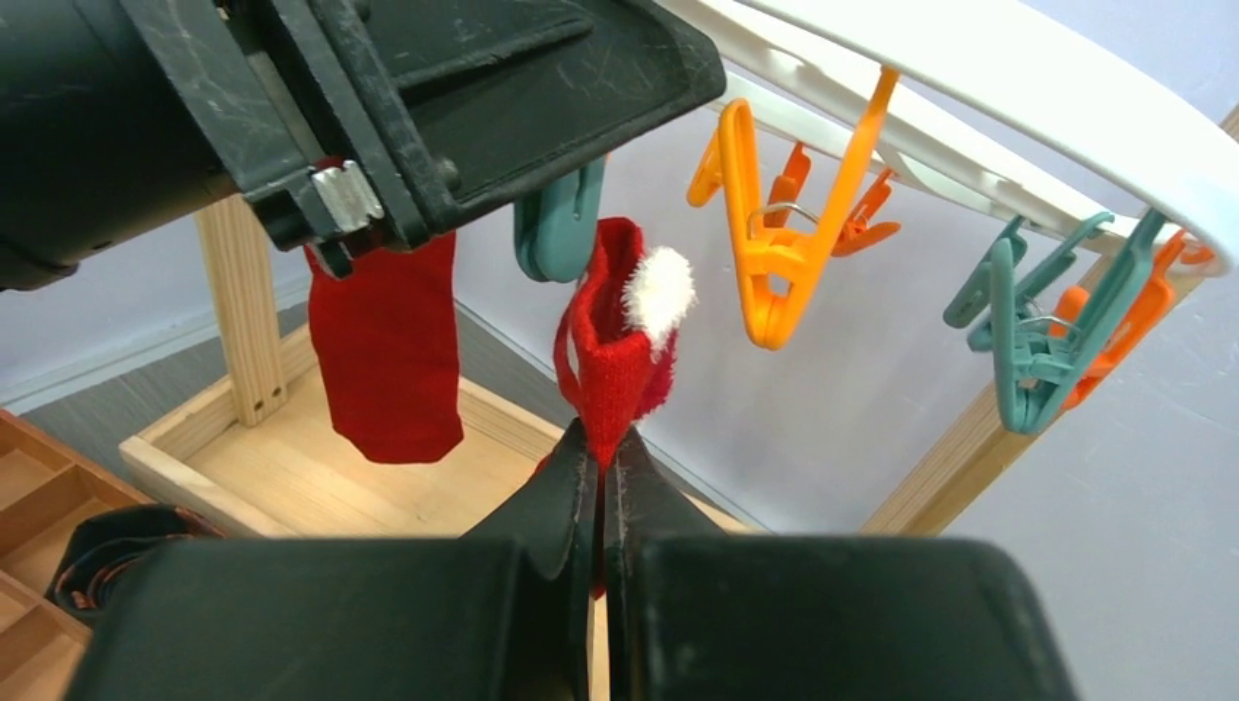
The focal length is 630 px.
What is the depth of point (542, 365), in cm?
78.4
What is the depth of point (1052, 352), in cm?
17.6
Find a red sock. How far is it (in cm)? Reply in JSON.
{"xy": [384, 310], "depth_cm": 29.3}
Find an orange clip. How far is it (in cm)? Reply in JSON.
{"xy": [1150, 313], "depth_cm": 20.3}
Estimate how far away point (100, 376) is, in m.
0.622
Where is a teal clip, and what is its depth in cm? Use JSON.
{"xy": [557, 212], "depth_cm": 13.6}
